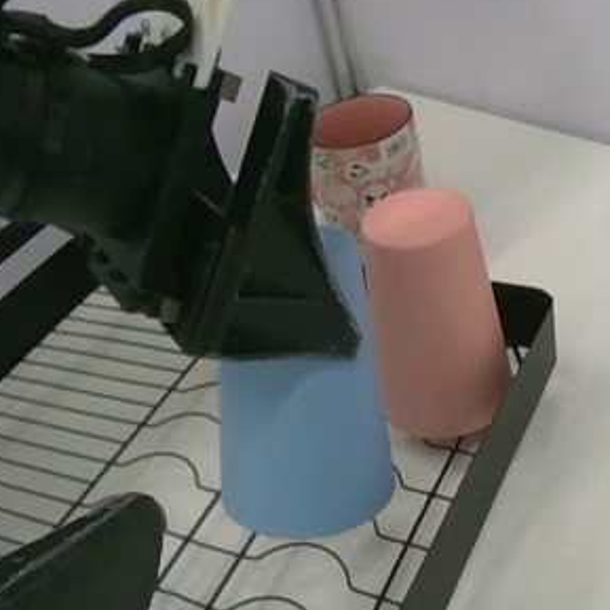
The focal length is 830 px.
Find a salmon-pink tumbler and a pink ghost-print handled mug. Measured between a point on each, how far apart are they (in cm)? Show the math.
Salmon-pink tumbler: at (431, 296), depth ≈ 43.9 cm
Pink ghost-print handled mug: at (366, 142), depth ≈ 60.7 cm
Offset across the image ≈ 14.2 cm
Depth offset = 60.7 − 43.9 = 16.8 cm
Straight-line distance = √(offset across the image² + depth offset²) = √(14.2² + 16.8²) = 22.0 cm
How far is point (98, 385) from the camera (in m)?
0.599
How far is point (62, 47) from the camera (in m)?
0.250
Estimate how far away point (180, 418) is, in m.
0.557
